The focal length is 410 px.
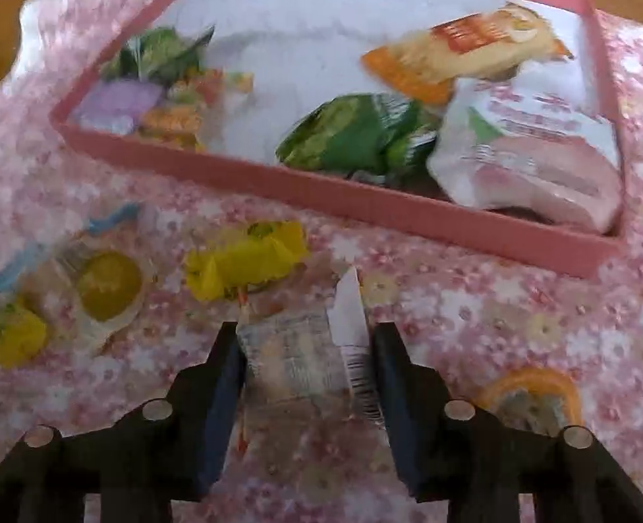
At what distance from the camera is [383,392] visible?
0.102 meters

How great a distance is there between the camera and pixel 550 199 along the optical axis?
117mm

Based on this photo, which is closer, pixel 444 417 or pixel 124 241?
pixel 444 417

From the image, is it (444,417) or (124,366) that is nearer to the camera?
(444,417)

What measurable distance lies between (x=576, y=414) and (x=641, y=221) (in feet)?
0.303

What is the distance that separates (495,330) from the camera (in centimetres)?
12.5

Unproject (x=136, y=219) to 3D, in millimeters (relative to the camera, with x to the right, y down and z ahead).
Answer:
(-84, -18, 170)

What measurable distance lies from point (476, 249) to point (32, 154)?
0.850ft

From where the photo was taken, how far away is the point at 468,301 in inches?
5.18

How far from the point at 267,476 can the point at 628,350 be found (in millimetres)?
129

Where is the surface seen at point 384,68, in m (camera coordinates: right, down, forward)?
(0.032, -0.095, 0.183)

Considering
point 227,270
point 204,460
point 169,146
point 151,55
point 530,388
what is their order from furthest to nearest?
point 151,55 > point 169,146 > point 227,270 > point 530,388 > point 204,460

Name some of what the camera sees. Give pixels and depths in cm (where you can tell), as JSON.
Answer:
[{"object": "green packet", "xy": [357, 133], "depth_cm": 13.6}, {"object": "pink tray", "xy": [344, 198], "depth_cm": 14.0}, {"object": "clear snack packet", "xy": [304, 364]}]

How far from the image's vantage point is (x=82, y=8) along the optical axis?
10.72 inches

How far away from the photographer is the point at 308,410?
0.354ft

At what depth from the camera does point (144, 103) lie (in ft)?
0.617

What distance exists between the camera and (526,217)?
0.122m

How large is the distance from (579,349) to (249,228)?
5.00 inches
